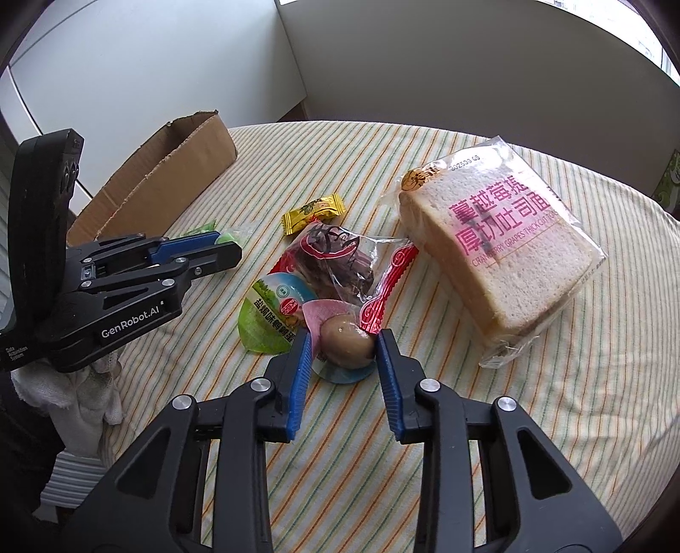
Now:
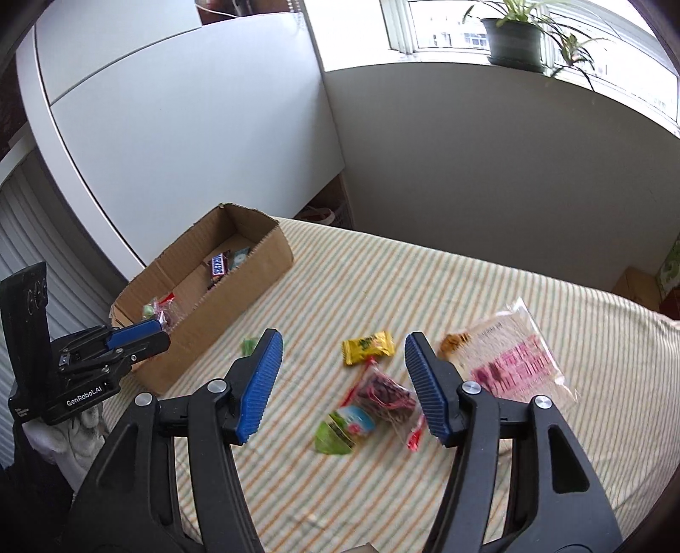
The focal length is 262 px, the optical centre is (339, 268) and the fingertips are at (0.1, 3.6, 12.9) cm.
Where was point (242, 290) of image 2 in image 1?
[177, 185]
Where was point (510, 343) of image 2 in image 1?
[496, 174]
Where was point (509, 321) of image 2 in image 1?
[490, 154]
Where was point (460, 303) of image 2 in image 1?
[425, 162]
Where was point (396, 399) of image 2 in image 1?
[340, 248]
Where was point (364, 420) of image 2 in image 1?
[302, 292]
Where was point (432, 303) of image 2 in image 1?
[391, 164]
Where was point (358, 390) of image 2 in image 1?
[288, 249]
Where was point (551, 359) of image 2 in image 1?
[558, 201]
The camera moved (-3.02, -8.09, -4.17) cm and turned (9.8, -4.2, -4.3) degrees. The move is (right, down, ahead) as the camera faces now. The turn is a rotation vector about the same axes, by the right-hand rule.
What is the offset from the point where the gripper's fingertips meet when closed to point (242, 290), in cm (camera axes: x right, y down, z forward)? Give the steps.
Match in image 1: (177, 185)
Lens distortion: too large to triangulate
Estimated depth: about 28.0 cm
Right of the camera: about -10.9 cm
Down from the camera: about 2.4 cm
Offset = (right, down, depth) - fingertips = (-10.9, 2.4, 28.0) - (0.1, 3.6, 12.9) = (-11.0, -1.2, 15.1) cm
Would the fingertips close on that exact spot? no
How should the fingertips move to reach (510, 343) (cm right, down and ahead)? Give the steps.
Match in image 1: (496, 174)
Lens distortion: too large to triangulate
Estimated depth: about 16.2 cm
Right of the camera: about 12.9 cm
Down from the camera: about 5.6 cm
Offset = (right, down, depth) - fingertips = (12.9, 5.6, 16.2) - (0.1, 3.6, 12.9) = (12.8, 2.0, 3.3) cm
Would the fingertips close on that exact spot? no
